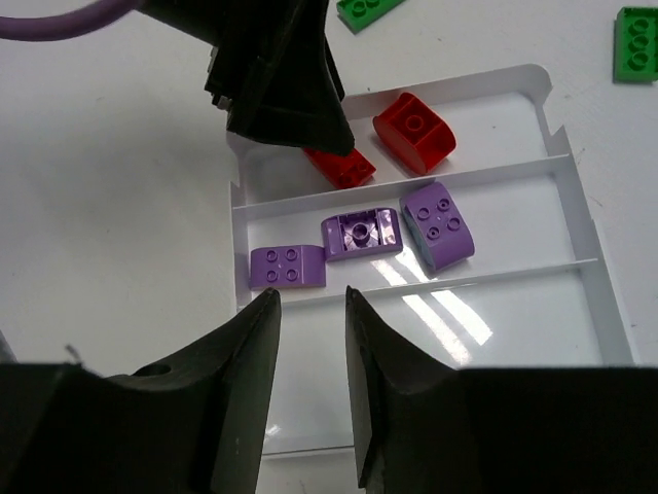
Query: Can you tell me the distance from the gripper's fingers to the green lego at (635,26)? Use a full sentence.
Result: The green lego at (635,26) sits 39.6 centimeters from the gripper's fingertips.
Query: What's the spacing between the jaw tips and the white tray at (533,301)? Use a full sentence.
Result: The white tray is located 23.2 centimeters from the end effector's fingertips.
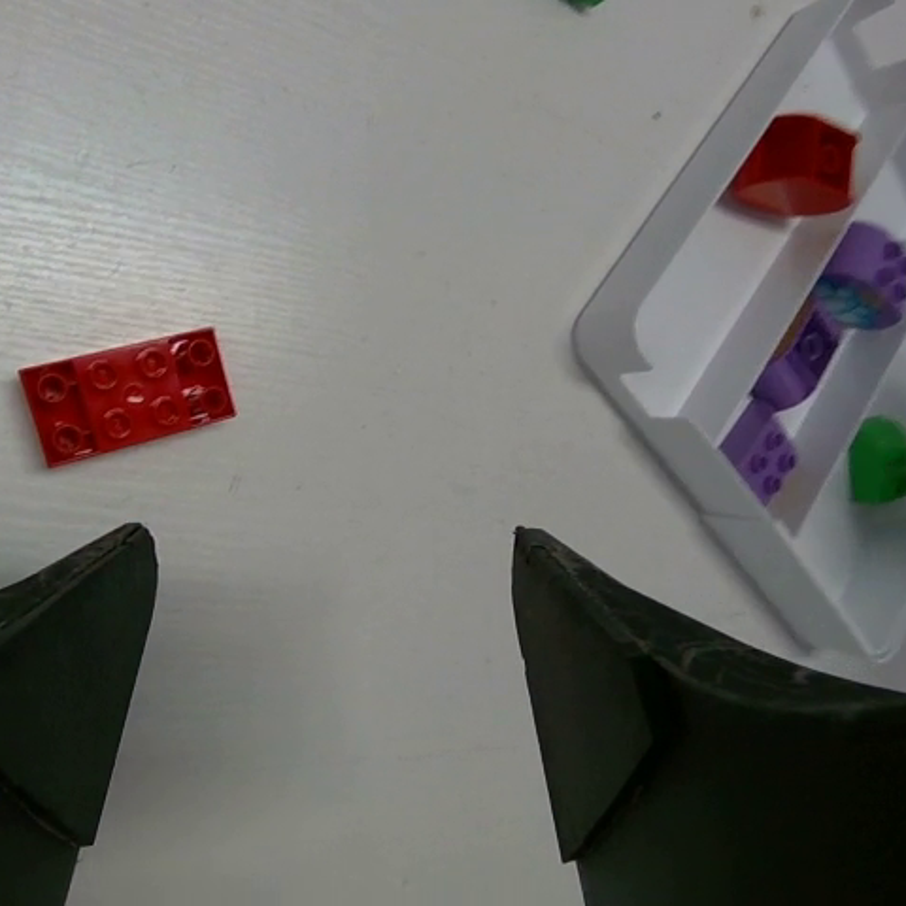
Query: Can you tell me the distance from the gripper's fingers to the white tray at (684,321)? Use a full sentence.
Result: The white tray sits 29.5 centimeters from the gripper's fingertips.
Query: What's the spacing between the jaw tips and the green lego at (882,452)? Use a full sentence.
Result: The green lego at (882,452) is located 41.6 centimeters from the end effector's fingertips.
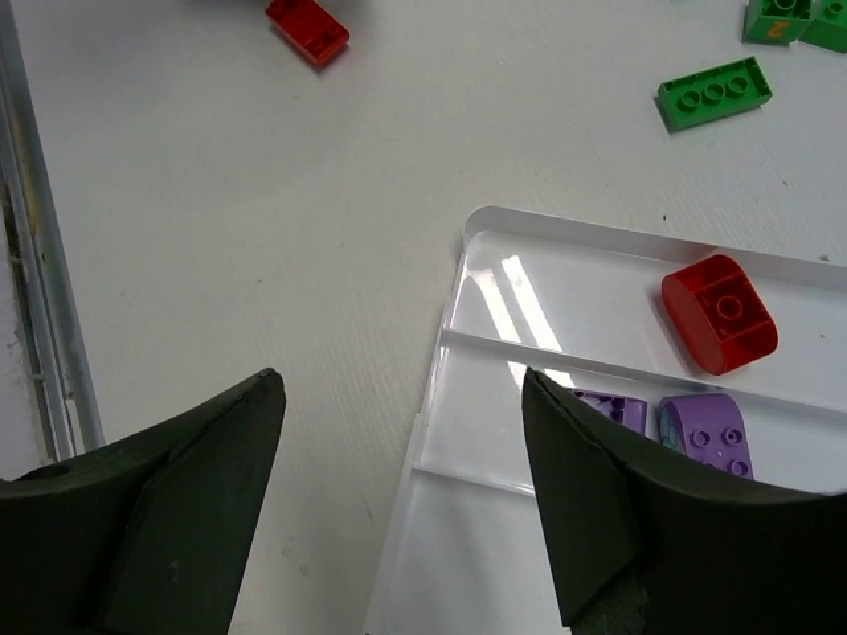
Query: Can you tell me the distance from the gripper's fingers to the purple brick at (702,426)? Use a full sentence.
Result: The purple brick at (702,426) sits 19.9 centimeters from the gripper's fingertips.
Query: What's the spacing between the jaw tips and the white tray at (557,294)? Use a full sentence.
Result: The white tray is located 20.9 centimeters from the end effector's fingertips.
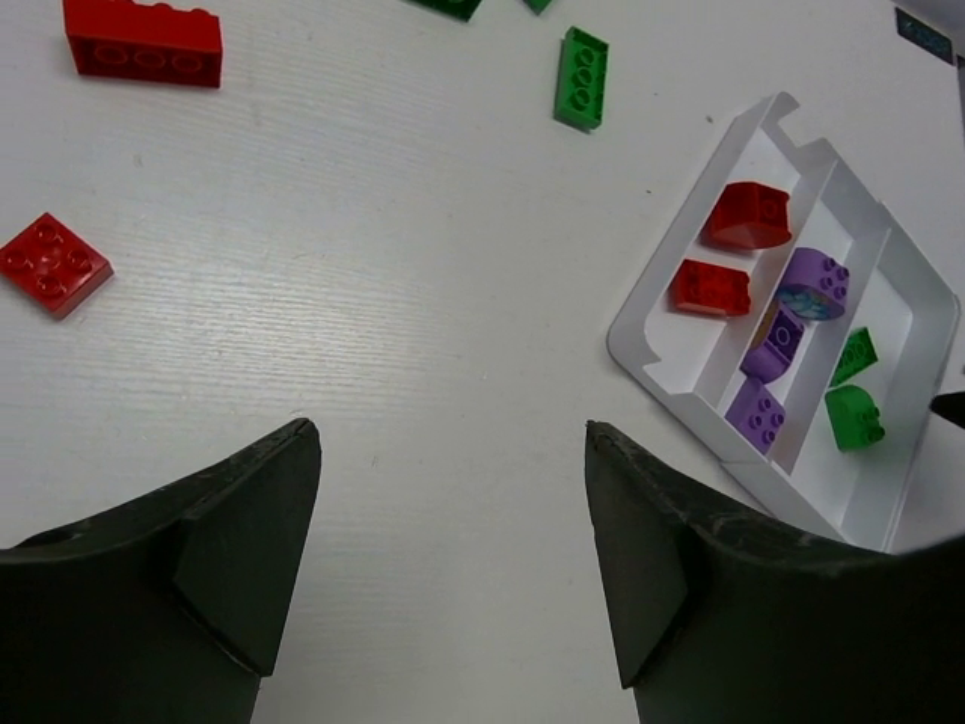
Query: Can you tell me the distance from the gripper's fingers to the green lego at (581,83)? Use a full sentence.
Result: The green lego at (581,83) sits 33.6 centimeters from the gripper's fingertips.
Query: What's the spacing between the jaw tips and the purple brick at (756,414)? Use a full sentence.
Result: The purple brick at (756,414) is located 33.1 centimeters from the end effector's fingertips.
